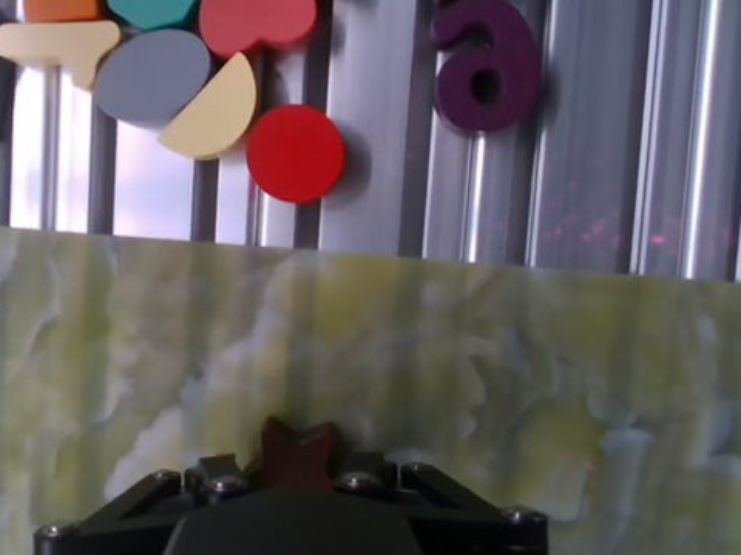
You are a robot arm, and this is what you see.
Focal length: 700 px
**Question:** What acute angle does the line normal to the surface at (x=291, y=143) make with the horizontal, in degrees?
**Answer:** 87°

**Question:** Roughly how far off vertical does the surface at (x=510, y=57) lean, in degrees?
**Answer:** 85°

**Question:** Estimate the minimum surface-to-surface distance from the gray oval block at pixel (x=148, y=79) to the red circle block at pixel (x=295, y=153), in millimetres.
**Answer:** 24mm

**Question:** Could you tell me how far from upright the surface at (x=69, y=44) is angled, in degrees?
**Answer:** 85°

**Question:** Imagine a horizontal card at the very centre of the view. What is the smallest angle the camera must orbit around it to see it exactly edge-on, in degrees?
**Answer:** 86°

